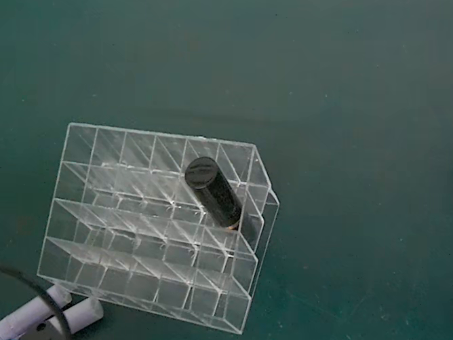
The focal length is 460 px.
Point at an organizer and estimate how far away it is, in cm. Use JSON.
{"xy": [134, 247], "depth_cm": 35.9}
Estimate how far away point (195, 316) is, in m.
0.325
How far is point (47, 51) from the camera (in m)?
0.497
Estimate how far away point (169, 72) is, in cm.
44.5
